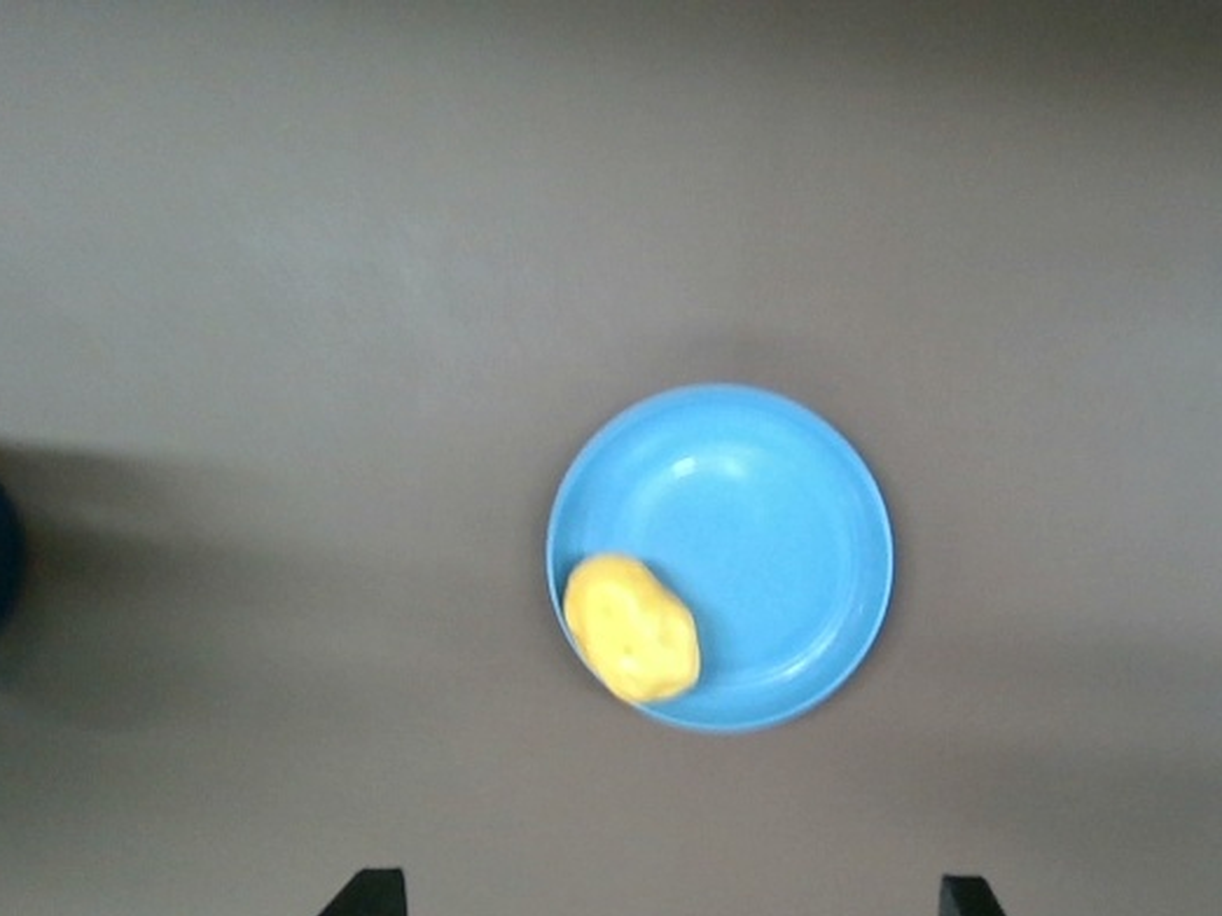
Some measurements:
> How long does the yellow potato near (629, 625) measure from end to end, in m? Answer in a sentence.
Along its longest axis, the yellow potato near (629, 625) measures 0.087 m.
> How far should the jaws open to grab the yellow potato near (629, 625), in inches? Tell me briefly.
For the yellow potato near (629, 625), the width is 2.4 in.
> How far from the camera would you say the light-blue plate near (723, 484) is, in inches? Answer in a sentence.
The light-blue plate near (723, 484) lies at roughly 20.9 in from the camera.
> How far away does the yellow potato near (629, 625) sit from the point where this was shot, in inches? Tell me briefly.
The depth of the yellow potato near (629, 625) is 19.5 in.
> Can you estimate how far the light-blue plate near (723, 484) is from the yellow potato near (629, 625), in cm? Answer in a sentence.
Measured in 3D, the distance from the yellow potato near (629, 625) to the light-blue plate near (723, 484) is 10.0 cm.
